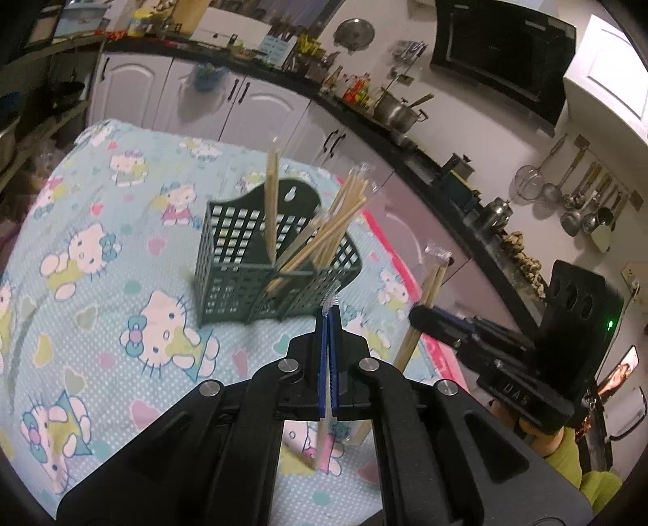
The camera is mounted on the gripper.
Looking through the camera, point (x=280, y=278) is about 25 cm away.
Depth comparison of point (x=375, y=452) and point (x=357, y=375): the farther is point (x=375, y=452).
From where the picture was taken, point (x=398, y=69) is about 138 cm away.
